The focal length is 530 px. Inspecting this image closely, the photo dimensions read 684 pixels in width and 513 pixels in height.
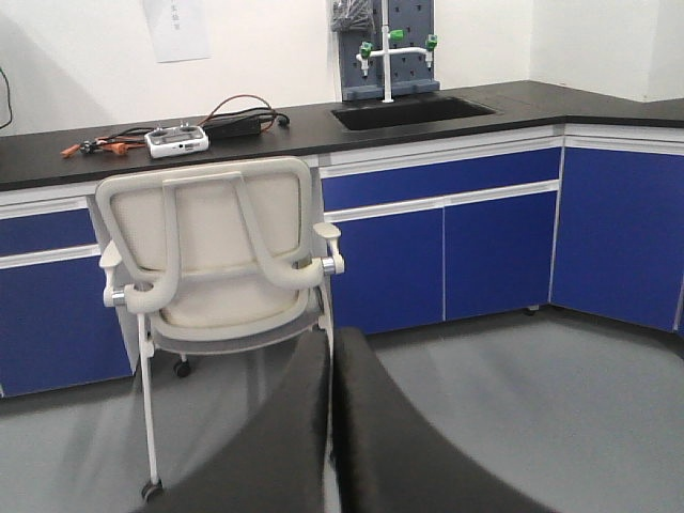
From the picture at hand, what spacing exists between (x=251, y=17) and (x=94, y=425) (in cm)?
151.9

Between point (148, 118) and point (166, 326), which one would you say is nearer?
point (166, 326)

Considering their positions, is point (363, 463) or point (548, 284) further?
point (548, 284)

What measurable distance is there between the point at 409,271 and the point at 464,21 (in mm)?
1118

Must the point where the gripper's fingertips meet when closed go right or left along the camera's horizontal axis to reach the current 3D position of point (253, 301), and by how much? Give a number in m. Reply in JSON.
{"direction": "left", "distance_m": 0.170}

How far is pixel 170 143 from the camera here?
1486mm

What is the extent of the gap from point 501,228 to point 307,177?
35.51 inches

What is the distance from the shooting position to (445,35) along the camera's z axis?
2185mm

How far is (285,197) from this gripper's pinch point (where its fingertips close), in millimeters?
990

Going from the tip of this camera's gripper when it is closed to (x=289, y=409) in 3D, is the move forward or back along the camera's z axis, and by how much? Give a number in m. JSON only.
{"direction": "back", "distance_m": 0.037}

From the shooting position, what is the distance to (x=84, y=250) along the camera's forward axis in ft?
4.937

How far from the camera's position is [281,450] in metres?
0.072

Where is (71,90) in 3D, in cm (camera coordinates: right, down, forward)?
(-96.7, -53.6, 199.3)

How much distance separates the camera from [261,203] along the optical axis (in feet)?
3.539

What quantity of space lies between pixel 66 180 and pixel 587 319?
171.7cm

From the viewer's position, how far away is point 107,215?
1.064 metres

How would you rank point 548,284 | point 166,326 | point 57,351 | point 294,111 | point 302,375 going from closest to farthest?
point 302,375 → point 166,326 → point 57,351 → point 548,284 → point 294,111

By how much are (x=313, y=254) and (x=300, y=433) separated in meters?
1.167

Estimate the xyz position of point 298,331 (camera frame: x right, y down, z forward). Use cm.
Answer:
(-7.3, 23.8, 126.9)

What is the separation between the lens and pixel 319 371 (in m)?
0.096

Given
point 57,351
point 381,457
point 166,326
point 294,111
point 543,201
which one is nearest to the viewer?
point 381,457

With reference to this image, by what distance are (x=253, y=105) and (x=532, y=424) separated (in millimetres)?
1526

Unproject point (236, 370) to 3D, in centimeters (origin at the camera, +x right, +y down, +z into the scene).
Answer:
(-32.0, 47.6, 183.0)

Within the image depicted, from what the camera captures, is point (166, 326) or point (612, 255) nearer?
point (166, 326)

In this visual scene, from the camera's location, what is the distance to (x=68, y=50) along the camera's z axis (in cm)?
193.8

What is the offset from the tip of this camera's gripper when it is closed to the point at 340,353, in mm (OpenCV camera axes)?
(2, -6, -16)

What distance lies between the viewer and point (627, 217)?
1634mm
